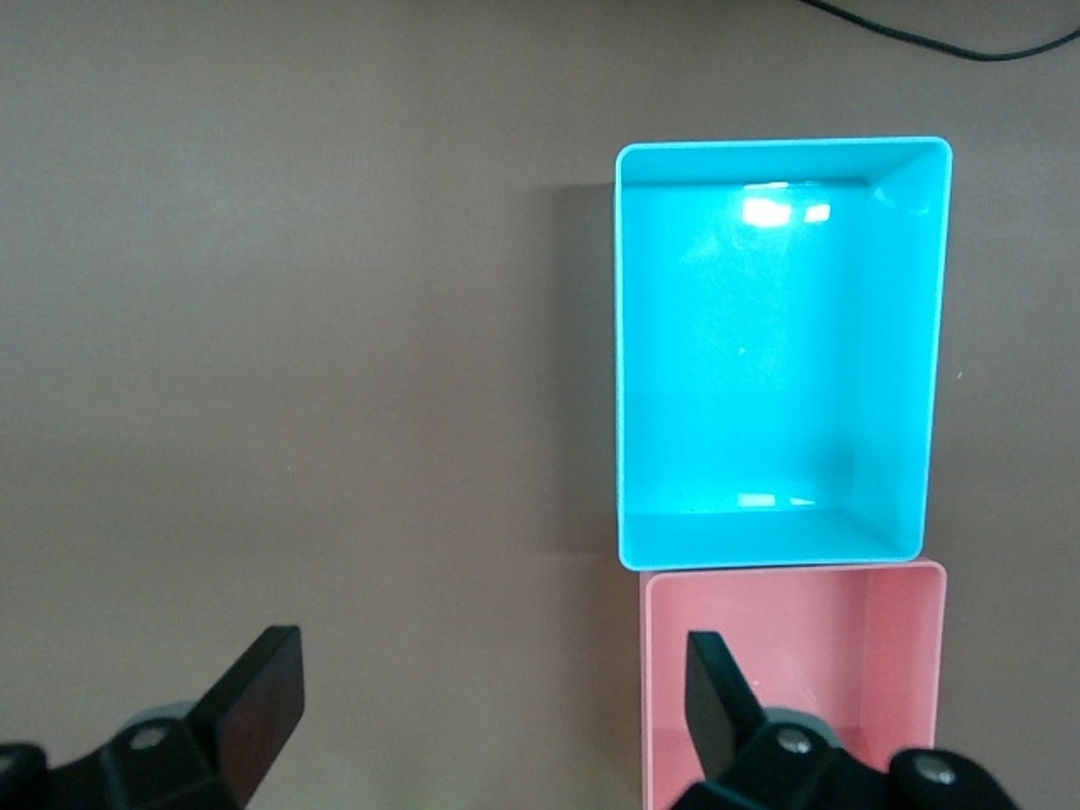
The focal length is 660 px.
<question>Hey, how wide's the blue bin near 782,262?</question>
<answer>24.8cm</answer>
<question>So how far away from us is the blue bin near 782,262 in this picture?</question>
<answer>56.8cm</answer>
